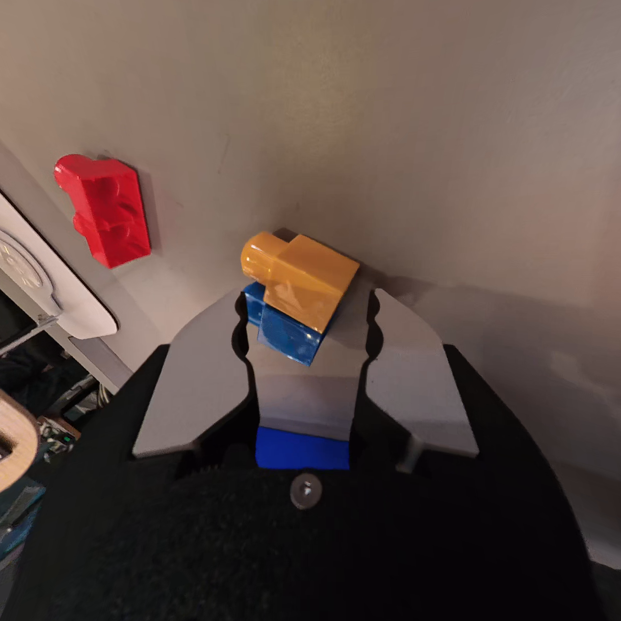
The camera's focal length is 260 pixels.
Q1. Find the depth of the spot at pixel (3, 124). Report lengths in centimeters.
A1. 18.9 cm.

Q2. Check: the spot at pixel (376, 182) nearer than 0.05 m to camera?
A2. No.

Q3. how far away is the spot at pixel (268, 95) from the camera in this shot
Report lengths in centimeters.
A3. 11.2 cm.

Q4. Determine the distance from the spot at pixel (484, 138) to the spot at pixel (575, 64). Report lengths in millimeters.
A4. 25 mm.

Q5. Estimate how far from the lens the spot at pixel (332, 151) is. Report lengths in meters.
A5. 0.115 m.

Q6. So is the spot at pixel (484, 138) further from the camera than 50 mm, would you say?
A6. Yes.

